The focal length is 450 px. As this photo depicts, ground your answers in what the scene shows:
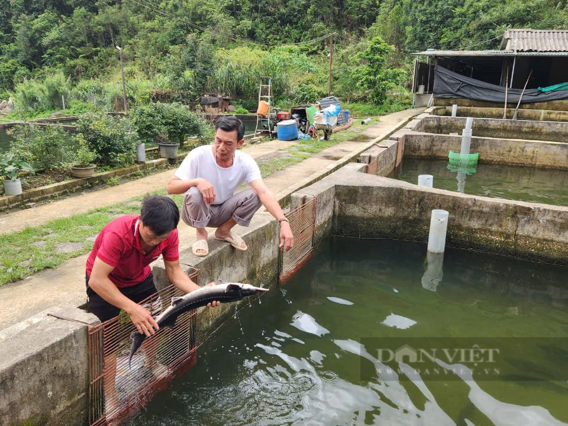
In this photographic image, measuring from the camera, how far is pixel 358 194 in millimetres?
6971

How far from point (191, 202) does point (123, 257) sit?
117 centimetres

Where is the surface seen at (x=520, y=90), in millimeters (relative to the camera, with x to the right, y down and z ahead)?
(9440, -4885, 18496)

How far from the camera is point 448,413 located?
353 centimetres

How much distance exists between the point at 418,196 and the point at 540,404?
11.7 feet

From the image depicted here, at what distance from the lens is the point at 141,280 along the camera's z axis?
3.24 meters

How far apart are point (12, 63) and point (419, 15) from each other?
119 feet

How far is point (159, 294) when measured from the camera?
11.5 feet

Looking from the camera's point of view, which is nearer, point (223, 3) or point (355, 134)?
point (355, 134)

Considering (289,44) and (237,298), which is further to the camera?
(289,44)

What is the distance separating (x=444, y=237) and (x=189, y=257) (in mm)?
3802

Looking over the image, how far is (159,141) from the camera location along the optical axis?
11.2 metres

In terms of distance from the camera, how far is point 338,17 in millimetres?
40090

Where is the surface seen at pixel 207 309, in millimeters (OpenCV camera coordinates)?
(-734, 924, 4314)

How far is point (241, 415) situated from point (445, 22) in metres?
31.0

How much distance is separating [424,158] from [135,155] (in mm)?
8354

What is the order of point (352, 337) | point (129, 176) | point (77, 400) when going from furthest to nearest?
point (129, 176)
point (352, 337)
point (77, 400)

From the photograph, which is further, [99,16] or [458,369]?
[99,16]

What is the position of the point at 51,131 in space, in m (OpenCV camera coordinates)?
(-4.51, -1.57, 8.64)

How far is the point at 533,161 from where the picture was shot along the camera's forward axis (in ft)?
42.1

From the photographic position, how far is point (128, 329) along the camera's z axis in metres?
3.38

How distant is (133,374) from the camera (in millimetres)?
3397

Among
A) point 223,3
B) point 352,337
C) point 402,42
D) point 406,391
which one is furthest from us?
point 223,3
